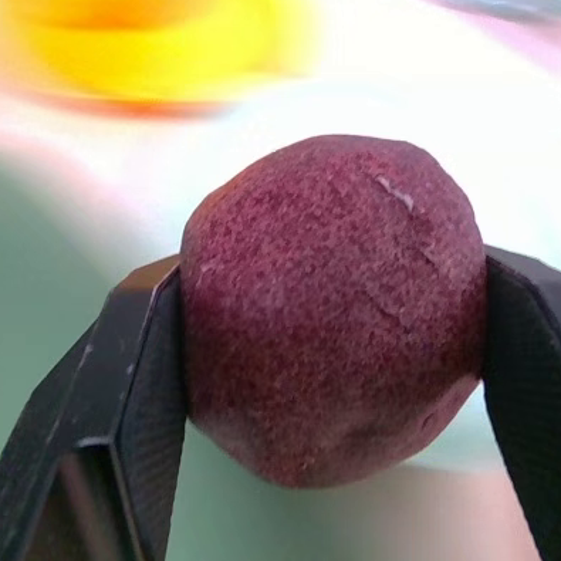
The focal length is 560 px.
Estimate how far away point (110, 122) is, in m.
0.26
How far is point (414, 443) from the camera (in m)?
0.09
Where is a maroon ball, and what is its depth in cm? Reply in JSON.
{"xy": [334, 269], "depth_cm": 7.7}
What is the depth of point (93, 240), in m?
0.21
